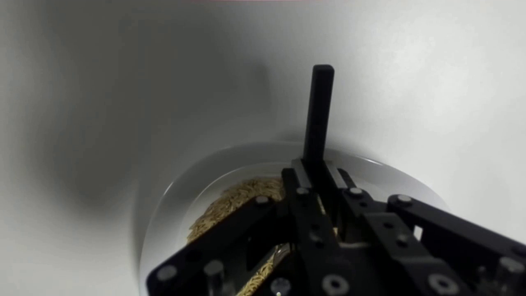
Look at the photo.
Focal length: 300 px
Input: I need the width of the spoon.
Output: About 1.1 cm
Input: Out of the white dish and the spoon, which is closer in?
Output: The spoon
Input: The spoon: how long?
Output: About 5.3 cm
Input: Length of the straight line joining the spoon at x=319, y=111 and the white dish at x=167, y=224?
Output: About 13.7 cm
